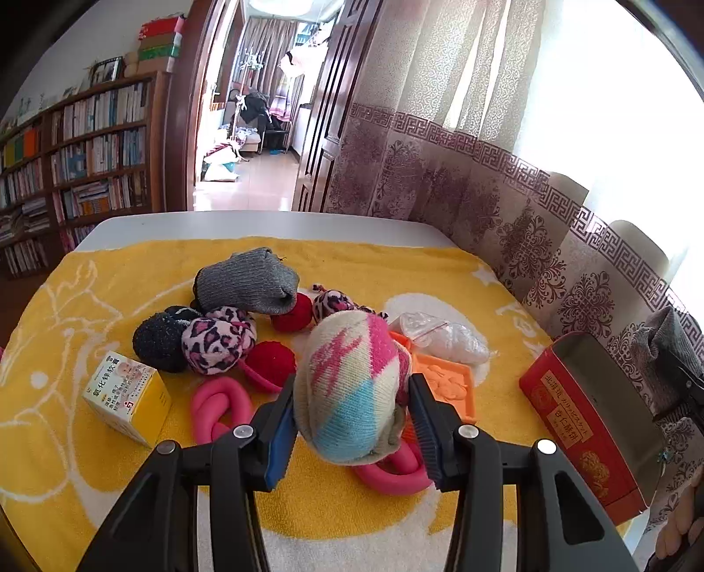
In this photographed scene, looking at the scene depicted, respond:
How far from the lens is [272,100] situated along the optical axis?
3.123 metres

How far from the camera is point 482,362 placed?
10.46 inches

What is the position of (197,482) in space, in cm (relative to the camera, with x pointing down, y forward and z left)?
(5.2, 5.9, 4.8)

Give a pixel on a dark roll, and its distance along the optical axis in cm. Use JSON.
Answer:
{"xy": [160, 339], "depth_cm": 16.4}

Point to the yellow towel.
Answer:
[88, 440]

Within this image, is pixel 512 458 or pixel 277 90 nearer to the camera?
pixel 512 458

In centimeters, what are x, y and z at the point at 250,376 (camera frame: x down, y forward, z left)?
(4.8, 18.0, 7.6)

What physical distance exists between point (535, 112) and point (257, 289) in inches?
22.06

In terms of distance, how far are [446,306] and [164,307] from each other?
0.354m

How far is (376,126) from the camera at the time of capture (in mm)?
689

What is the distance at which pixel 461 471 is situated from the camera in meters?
0.062

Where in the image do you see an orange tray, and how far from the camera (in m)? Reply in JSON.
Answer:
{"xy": [449, 382], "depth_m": 0.188}

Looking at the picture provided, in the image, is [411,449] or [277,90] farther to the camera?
[277,90]

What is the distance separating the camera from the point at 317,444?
8.5 centimetres

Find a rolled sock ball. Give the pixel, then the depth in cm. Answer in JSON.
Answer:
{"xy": [352, 386], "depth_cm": 8.4}

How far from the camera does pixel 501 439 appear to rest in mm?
209

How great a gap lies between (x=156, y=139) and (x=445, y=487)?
166.1cm

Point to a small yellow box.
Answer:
(127, 396)

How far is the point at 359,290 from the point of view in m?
0.343

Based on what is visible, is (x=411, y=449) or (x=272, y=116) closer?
(x=411, y=449)

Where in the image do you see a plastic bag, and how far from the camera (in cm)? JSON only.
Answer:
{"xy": [445, 336], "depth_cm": 26.4}

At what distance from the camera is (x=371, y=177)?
2.580 feet

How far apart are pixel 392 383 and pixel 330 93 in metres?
1.456
